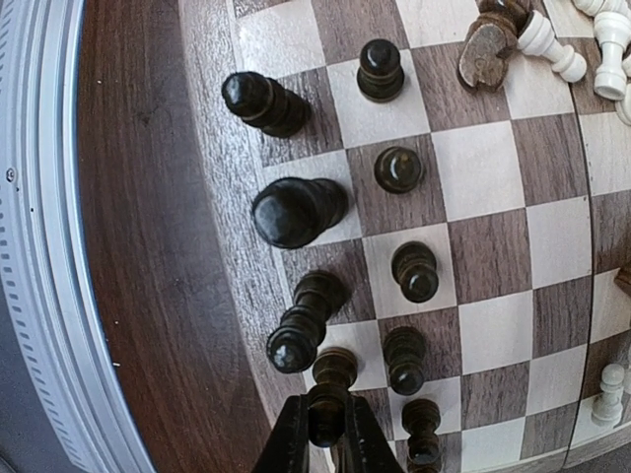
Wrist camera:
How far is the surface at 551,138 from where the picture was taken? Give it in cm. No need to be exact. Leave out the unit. 10
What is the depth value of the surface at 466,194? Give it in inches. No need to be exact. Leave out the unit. 4
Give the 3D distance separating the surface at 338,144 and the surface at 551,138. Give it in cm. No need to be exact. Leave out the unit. 8
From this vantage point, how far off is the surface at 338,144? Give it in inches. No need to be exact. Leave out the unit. 4
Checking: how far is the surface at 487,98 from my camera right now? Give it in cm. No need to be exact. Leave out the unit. 10
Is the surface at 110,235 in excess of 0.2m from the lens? no
